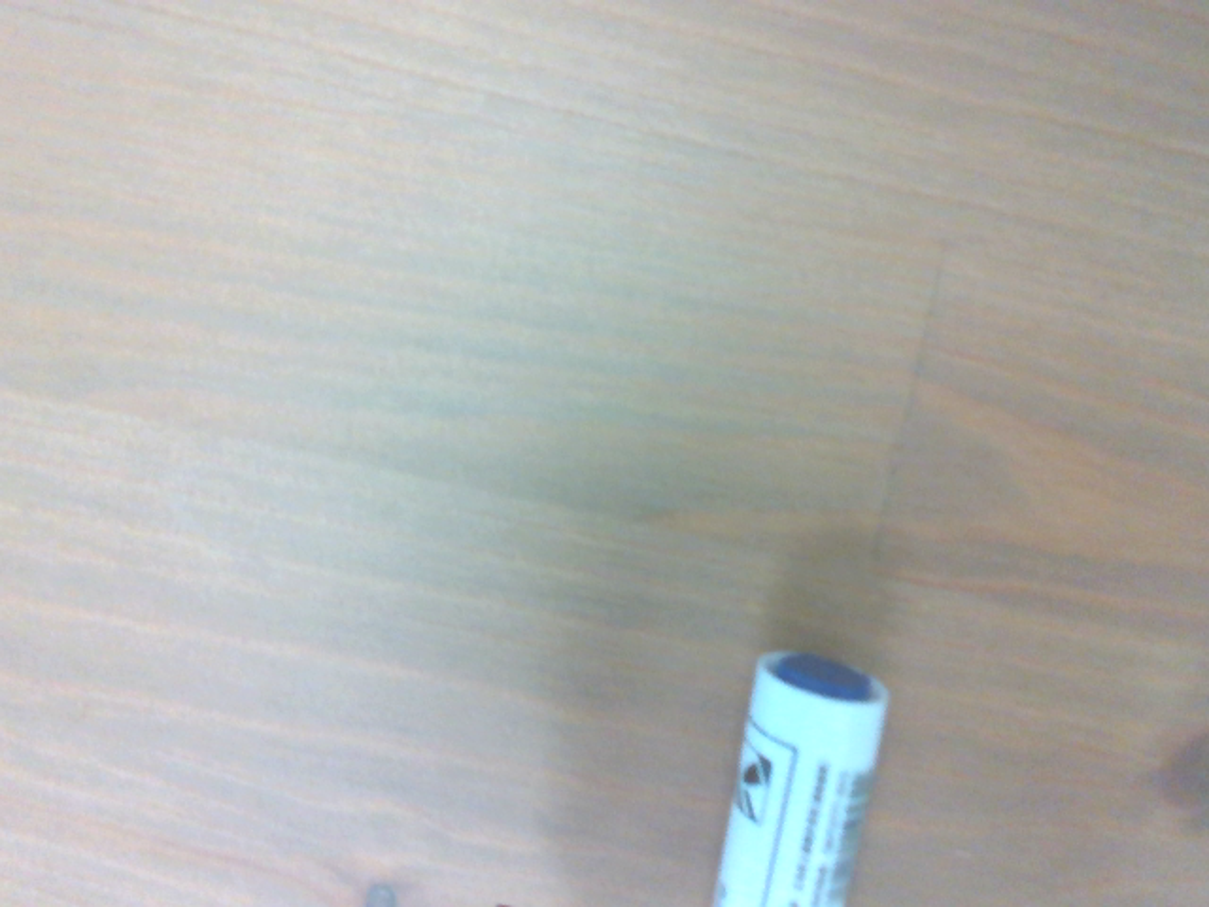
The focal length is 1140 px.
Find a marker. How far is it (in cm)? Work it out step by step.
Position in the image: (817, 713)
Opposite edges: (739, 775), (866, 799)
Size in the image = √((866 - 739)² + (799 - 775)²) = 129 px
Physical size ≈ 1.6 cm
Depth = focal length × physical size / size in the image = 1140 × 1.6 / 129 = 14.1 cm
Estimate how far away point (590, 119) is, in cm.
14.9
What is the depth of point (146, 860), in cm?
16.6
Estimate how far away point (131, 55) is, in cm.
15.0
